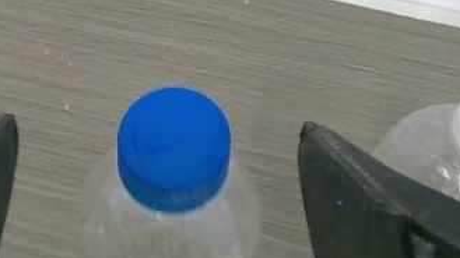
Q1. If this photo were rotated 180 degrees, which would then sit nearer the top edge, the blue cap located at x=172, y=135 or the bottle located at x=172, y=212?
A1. the bottle

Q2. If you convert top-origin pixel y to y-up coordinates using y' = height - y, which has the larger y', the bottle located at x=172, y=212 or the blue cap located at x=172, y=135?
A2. the blue cap

